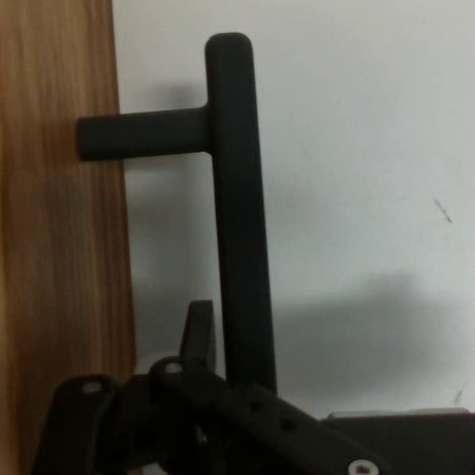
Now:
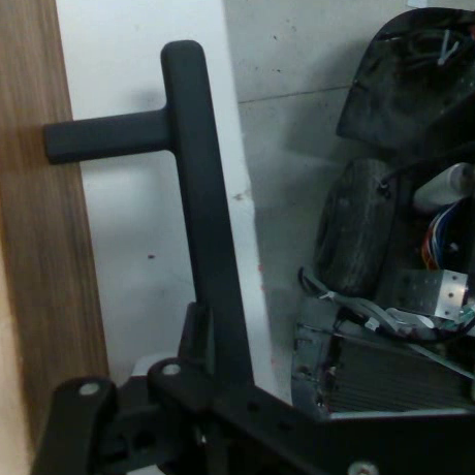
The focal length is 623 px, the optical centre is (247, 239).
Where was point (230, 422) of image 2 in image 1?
on the gripper
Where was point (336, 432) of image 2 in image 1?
on the gripper
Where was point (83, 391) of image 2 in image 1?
on the gripper
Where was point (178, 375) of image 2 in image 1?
on the gripper
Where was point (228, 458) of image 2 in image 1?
on the gripper
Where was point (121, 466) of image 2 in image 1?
on the gripper
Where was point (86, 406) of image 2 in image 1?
on the gripper
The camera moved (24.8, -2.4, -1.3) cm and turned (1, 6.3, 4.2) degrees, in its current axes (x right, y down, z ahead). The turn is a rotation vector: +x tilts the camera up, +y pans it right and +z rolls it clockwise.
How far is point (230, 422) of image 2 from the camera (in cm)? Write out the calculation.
In image 1: it moves with the camera, so can't triangulate
Depth ≈ 11.2 cm
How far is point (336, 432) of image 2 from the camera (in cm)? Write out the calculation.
In image 1: it moves with the camera, so can't triangulate
Depth ≈ 10.6 cm
